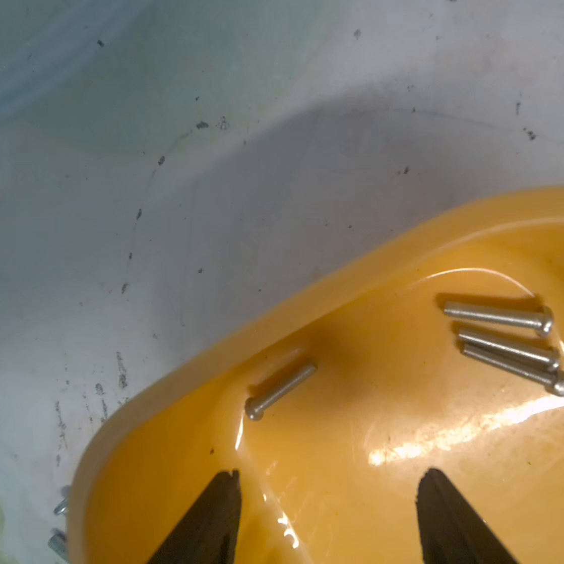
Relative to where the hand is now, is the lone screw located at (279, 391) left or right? Left.
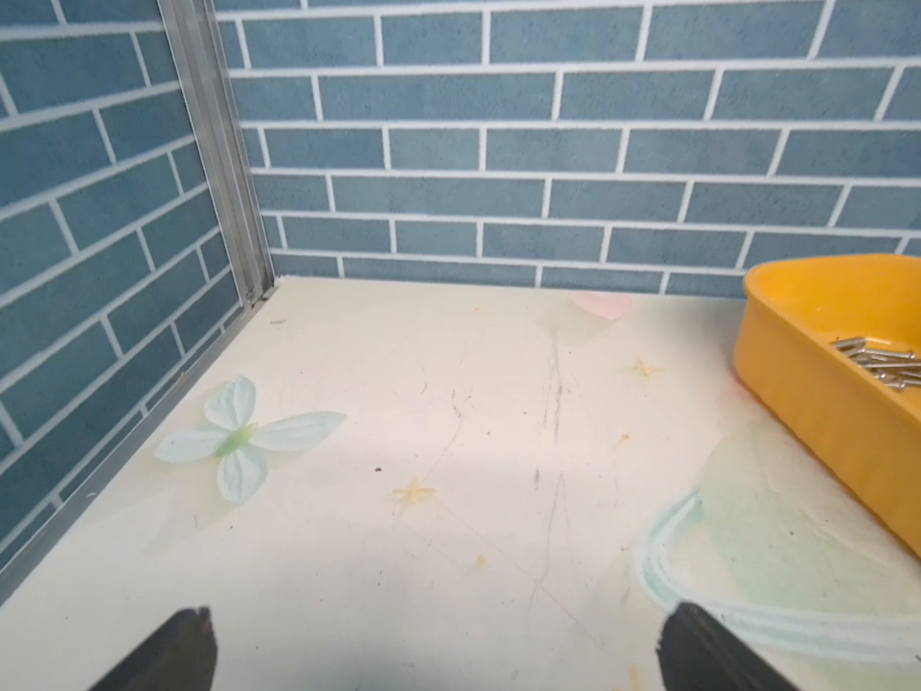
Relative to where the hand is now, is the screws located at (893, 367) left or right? Right.
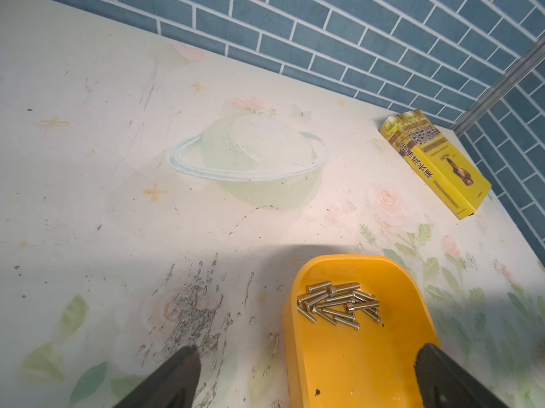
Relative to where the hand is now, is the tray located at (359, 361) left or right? Right.
